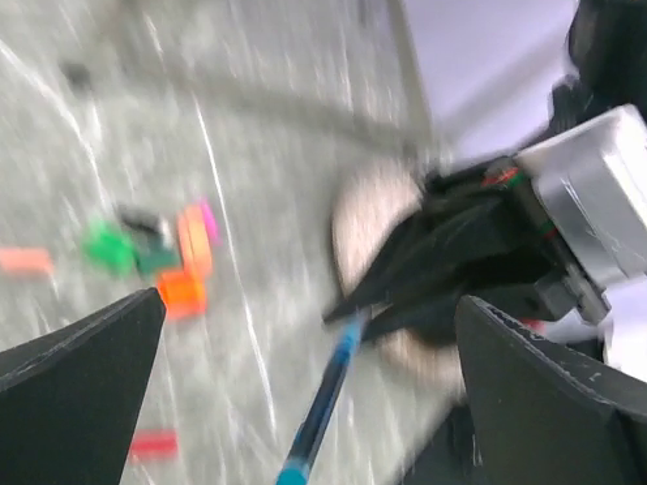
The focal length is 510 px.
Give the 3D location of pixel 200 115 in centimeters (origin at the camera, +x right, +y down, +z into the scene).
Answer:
(-11.6, -11.9, 48.0)

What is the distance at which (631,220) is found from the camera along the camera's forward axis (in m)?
0.144

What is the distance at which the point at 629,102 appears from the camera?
217mm

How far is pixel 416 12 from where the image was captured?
763mm

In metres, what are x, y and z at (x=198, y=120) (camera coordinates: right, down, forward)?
(-0.116, -0.114, 0.477)

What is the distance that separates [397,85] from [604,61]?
0.535 meters

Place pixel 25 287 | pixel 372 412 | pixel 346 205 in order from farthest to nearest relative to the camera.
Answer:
1. pixel 346 205
2. pixel 372 412
3. pixel 25 287

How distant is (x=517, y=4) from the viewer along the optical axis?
2.221 feet

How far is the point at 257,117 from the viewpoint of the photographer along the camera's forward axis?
0.526 metres

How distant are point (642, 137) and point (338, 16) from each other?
620mm

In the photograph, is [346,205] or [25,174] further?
[346,205]

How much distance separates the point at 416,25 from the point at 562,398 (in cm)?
78.3

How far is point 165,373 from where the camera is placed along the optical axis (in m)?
0.366

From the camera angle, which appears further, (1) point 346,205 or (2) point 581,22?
(1) point 346,205

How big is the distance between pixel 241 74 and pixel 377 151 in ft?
0.629

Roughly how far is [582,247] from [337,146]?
418 millimetres

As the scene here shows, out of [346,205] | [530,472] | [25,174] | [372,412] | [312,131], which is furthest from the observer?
[312,131]

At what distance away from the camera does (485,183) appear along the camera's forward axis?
0.728 feet

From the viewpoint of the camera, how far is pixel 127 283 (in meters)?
0.375

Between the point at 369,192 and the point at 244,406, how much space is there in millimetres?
281

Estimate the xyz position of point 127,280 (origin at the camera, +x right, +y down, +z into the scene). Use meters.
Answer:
(-0.144, 0.028, 0.375)

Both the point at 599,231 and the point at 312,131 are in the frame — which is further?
the point at 312,131

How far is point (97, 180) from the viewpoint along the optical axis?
39.1 centimetres
